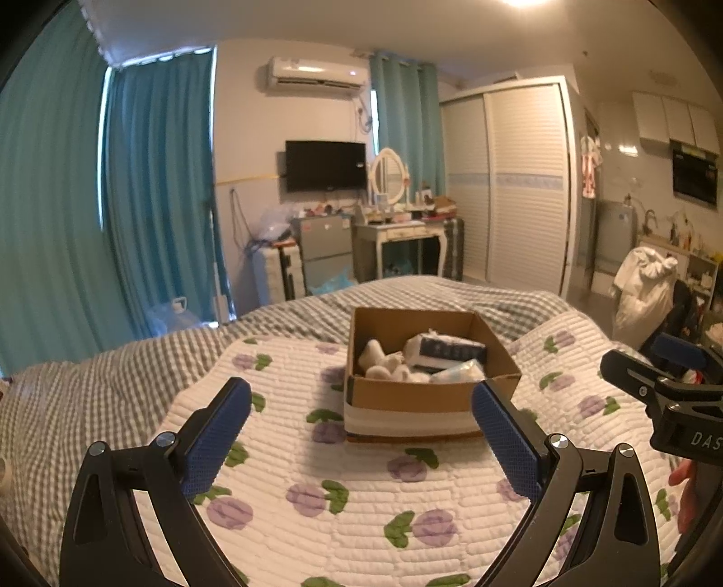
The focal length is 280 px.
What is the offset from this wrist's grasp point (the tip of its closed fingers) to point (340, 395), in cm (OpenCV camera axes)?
(-2.8, 10.5, 28.3)

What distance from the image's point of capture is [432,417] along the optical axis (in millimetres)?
302

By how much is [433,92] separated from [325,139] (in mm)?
1418

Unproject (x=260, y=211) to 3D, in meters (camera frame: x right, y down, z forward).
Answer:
(-0.749, -0.711, 1.984)

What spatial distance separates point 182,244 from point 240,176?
2.216 feet

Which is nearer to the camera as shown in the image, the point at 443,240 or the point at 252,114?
the point at 252,114

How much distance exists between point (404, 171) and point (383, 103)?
0.72m

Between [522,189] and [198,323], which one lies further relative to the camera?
[522,189]

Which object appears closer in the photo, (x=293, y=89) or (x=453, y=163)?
(x=293, y=89)

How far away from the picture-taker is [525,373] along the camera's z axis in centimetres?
43.4

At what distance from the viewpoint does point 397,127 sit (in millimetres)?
2258

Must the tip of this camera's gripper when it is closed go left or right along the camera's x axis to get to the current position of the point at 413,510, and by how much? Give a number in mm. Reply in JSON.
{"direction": "right", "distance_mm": 59}

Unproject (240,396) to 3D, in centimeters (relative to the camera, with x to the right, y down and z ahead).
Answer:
(-4.5, 3.6, 9.7)

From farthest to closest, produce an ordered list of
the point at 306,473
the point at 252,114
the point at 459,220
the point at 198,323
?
the point at 459,220 > the point at 252,114 > the point at 198,323 > the point at 306,473

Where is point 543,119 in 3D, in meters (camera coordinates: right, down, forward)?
(1.491, -1.484, 1.493)

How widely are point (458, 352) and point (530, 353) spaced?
0.641ft

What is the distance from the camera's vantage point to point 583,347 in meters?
0.39

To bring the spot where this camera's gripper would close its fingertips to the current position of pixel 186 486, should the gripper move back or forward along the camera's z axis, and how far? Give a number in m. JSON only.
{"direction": "back", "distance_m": 0.077}

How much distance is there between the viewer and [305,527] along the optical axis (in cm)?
21.6

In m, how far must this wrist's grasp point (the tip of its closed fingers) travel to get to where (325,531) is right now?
0.22

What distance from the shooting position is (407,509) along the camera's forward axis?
23.8 cm

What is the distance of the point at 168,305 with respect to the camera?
1.70 metres

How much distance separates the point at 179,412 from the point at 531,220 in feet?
8.30

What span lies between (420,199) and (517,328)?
7.544 feet

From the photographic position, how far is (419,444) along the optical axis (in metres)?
0.33

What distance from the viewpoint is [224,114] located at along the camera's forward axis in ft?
5.25

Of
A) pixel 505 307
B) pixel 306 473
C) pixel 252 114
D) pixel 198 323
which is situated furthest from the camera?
pixel 252 114
